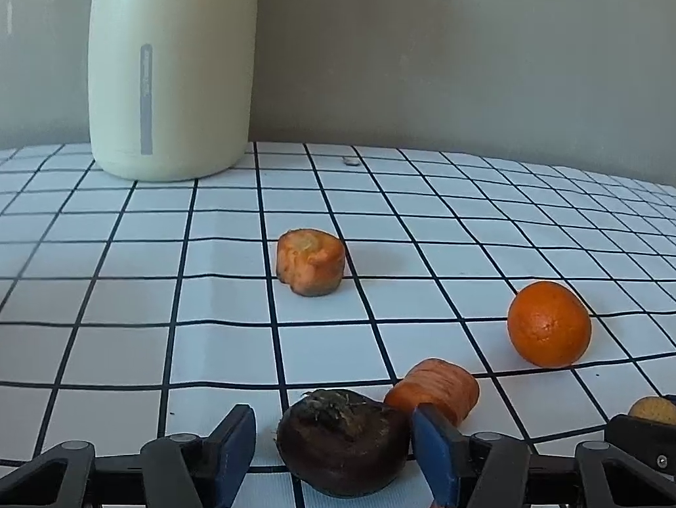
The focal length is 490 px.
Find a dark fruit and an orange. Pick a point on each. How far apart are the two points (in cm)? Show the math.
Dark fruit: at (343, 441), depth ≈ 14.9 cm
Orange: at (548, 323), depth ≈ 20.7 cm
Offset in the image plane ≈ 9.9 cm
Depth offset = 20.7 − 14.9 = 5.8 cm
Straight-line distance = √(offset in the image plane² + depth offset²) = √(9.9² + 5.8²) = 11.5 cm
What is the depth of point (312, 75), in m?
0.445
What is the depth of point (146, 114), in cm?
31.1
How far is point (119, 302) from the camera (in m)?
0.228
